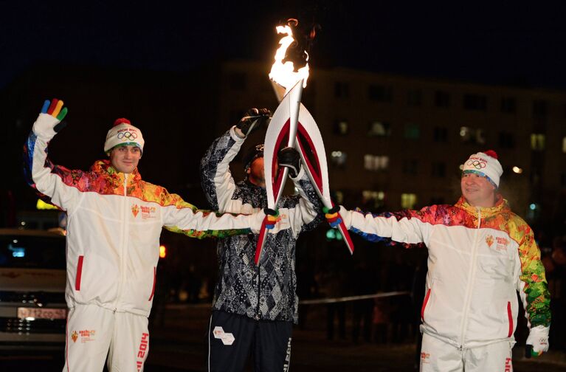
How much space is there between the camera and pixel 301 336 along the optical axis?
17062 mm

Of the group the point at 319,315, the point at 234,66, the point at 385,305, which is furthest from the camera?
the point at 234,66

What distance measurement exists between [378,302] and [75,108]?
4085cm

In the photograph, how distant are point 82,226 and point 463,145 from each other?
5223 cm

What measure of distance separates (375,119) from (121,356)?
4943cm

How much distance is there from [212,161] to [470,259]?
1.76m

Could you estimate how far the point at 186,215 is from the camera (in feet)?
19.6

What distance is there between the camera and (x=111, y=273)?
5.61 meters

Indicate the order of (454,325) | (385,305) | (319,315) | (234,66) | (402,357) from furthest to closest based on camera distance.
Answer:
(234,66), (319,315), (385,305), (402,357), (454,325)

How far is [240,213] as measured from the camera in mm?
6176

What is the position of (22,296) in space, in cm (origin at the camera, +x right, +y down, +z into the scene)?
(-271, 115, 972)

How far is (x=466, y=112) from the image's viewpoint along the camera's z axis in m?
55.9

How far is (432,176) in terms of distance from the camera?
56.0 m

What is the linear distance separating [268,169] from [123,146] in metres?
0.94

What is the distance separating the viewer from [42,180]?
18.3 ft

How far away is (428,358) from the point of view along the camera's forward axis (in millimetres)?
5734

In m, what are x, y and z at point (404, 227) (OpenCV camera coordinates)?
(0.77, 0.27, 5.95)

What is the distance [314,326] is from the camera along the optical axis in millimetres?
20203

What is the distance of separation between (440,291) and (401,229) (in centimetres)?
46

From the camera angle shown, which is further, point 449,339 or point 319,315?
point 319,315

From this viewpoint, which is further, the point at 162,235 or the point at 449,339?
the point at 162,235

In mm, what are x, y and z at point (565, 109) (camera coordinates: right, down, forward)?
(17555, -4744, 58125)

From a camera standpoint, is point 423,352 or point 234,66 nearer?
point 423,352
